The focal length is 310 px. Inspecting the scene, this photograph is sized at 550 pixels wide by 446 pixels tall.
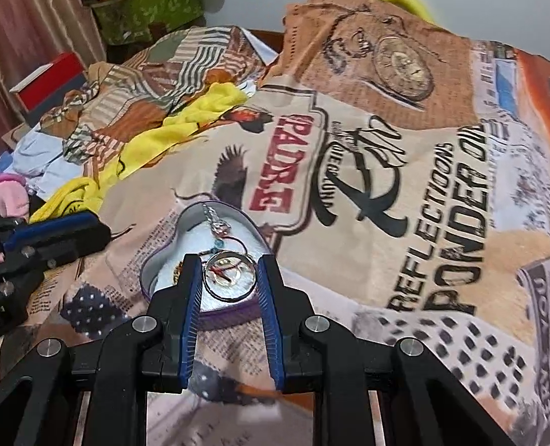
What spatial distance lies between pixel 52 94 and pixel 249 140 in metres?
0.980

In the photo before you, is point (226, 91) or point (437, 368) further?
point (226, 91)

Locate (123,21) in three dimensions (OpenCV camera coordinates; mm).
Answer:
(-721, -994, 1176)

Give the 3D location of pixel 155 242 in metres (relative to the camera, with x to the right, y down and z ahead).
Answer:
(-0.103, 0.019, 0.259)

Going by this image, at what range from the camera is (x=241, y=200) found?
0.958 feet

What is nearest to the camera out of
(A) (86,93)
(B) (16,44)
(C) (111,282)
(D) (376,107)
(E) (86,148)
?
(C) (111,282)

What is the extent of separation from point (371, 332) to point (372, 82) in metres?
0.406

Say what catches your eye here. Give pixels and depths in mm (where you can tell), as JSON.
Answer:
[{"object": "green patterned box", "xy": [148, 5], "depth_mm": 1103}, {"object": "red box", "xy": [48, 87], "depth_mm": 815}, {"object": "striped patchwork cloth", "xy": [183, 76], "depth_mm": 834}, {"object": "bed", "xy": [461, 208], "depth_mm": 261}, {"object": "heart-shaped tin", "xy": [159, 258], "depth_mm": 226}, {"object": "large ring", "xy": [227, 277]}]

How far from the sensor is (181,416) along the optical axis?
17.2 cm

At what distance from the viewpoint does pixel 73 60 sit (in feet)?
2.835

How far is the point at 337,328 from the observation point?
0.083m

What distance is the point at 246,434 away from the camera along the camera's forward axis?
0.475 feet

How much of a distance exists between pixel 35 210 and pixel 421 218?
644mm

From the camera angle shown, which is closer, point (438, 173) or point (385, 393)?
point (385, 393)

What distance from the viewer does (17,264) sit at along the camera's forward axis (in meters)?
0.102

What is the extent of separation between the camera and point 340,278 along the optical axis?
243mm

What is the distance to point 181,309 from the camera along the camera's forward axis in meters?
0.086

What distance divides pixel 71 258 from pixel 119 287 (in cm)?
12.0
